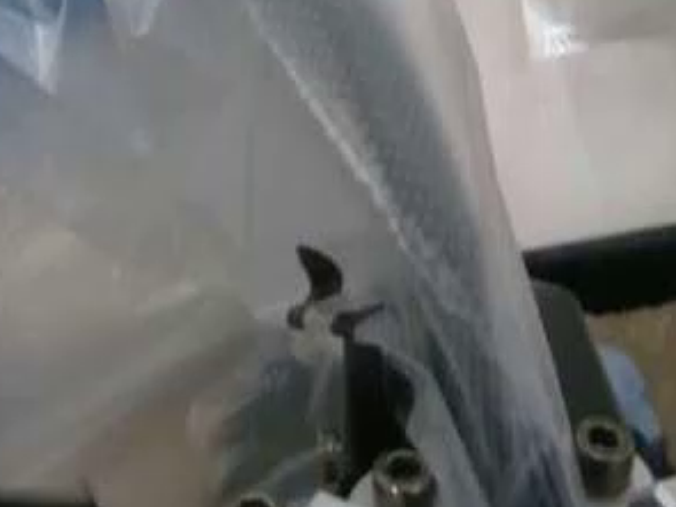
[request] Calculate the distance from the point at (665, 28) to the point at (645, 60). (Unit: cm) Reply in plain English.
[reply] As the crow flies, the point at (665, 28) to the point at (645, 60) is 7.0 centimetres.
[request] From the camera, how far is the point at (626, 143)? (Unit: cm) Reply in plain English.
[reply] The camera is separated from the point at (626, 143) by 48.5 centimetres.
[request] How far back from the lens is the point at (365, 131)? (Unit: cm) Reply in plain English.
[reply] Relative to the camera, the point at (365, 131) sits at a depth of 10.6 centimetres.
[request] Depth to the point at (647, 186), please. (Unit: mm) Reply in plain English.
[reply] The range from the camera to the point at (647, 186) is 499 millimetres.
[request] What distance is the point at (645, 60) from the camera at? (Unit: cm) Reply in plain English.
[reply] Looking through the camera, the point at (645, 60) is about 44.8 centimetres away.
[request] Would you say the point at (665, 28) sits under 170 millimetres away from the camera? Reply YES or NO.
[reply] NO
